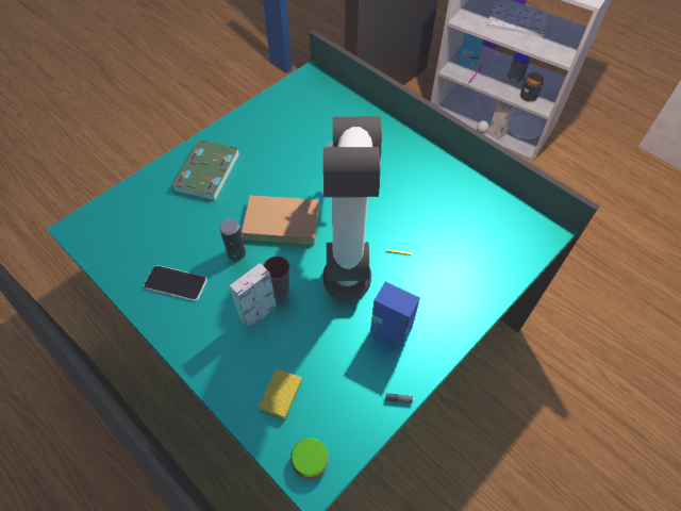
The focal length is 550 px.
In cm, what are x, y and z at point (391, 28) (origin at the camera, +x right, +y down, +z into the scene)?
(23.7, -106.5, 257.4)

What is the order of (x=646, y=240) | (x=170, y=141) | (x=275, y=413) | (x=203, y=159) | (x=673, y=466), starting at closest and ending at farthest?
(x=275, y=413), (x=203, y=159), (x=673, y=466), (x=646, y=240), (x=170, y=141)

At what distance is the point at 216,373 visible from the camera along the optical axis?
4.502 feet

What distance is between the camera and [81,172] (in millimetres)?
2637

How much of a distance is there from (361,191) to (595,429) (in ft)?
4.796

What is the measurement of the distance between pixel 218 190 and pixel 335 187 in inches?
27.89

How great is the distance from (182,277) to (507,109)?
5.866ft

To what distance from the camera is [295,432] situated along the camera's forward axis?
1293 mm

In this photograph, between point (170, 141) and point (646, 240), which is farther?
point (170, 141)

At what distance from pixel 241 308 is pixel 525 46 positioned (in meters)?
1.729

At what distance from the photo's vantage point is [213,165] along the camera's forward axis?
171.5 cm

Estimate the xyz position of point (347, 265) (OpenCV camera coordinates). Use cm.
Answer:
(1.7, 2.5, 138.0)

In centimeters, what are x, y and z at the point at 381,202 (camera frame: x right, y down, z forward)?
(12.5, -16.1, 167.3)

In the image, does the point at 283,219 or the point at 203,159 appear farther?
the point at 203,159

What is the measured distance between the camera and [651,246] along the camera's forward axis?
2418mm

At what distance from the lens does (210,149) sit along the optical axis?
175.3cm

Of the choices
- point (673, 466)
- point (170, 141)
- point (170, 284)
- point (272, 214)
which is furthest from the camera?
point (170, 141)

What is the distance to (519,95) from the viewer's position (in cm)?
254.0

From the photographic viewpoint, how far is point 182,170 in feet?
5.586

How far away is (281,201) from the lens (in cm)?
162.8

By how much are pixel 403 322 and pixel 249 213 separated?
584 mm

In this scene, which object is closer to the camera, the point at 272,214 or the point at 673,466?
the point at 272,214

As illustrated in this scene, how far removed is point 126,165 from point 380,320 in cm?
182.9
